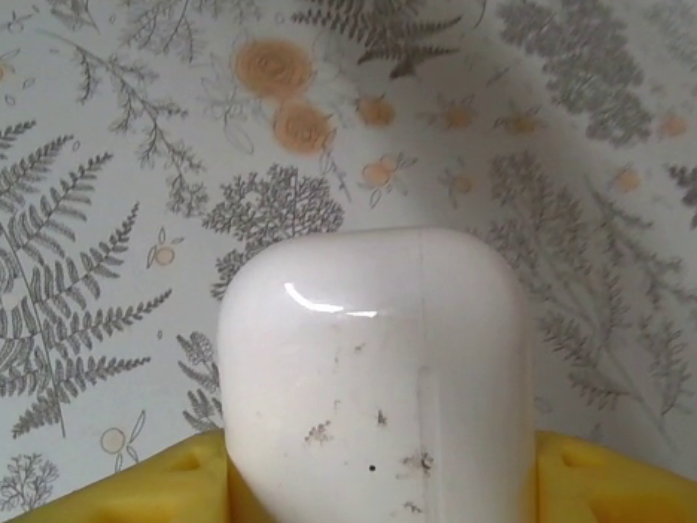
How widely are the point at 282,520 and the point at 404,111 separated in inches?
9.79

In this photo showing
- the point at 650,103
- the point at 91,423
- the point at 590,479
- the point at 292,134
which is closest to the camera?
the point at 590,479

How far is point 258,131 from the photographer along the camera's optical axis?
277 mm

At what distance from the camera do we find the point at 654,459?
0.233 metres

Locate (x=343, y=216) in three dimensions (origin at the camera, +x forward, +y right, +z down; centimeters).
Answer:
(26.3, -0.2, -2.0)

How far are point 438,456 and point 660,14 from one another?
1.314ft

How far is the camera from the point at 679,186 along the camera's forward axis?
30.2 centimetres

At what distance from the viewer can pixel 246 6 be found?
313 mm

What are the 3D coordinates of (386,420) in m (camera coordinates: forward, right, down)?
(0.074, 0.005, 0.020)

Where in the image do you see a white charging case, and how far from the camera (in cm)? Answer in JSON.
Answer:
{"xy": [380, 394], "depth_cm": 7.4}

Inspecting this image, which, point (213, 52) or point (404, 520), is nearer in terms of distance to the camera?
point (404, 520)

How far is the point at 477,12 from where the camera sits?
34.0 cm

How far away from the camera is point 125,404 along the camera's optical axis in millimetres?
215

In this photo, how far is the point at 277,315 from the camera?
76mm

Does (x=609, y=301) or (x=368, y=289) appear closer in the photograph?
(x=368, y=289)

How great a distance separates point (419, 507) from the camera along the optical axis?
7.4 centimetres

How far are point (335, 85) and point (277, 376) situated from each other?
0.245m

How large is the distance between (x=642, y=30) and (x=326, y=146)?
0.233m
